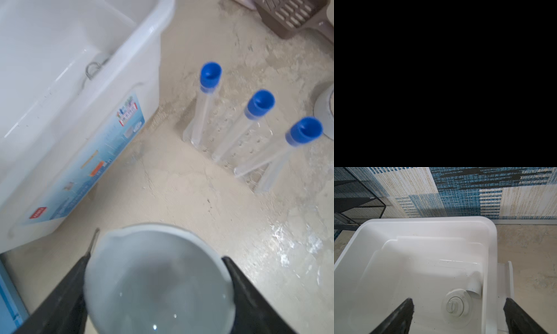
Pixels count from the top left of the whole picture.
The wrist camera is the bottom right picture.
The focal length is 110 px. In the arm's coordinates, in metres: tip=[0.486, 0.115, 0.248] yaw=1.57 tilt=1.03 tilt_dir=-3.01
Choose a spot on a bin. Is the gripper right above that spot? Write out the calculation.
Bin: pixel (423, 220)
Spot straight below the gripper: (477, 312)
Error right in the image ≈ -0.086 m
Error up in the image ≈ 0.155 m
Image right, in the arm's axes = (cos(yaw), sin(yaw)) = (cos(1.57), sin(1.57)) = (0.001, 1.000)
Image up, in the arm's axes = (-sin(yaw), cos(yaw)) = (-1.000, 0.001)
Move = error right · image right + error up · image up = -0.086 · (0.001, 1.000) + 0.155 · (-1.000, 0.001) = (-0.155, -0.086) m
Target = tip + move = (0.486, 0.115) + (-0.155, -0.086) = (0.331, 0.029) m
Distance to move = √((-0.155)² + (-0.086)²) = 0.177 m
Lined up (within 0.02 m)? 0.177 ≥ 0.02, so no
